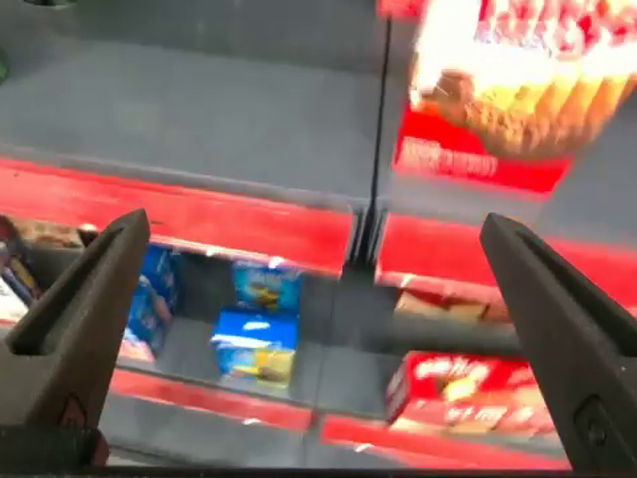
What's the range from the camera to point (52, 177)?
The depth at point (52, 177) is 0.192m.
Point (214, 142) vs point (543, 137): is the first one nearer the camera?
no
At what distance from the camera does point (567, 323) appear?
From the viewpoint of this photo, point (567, 323) is 0.089m away.
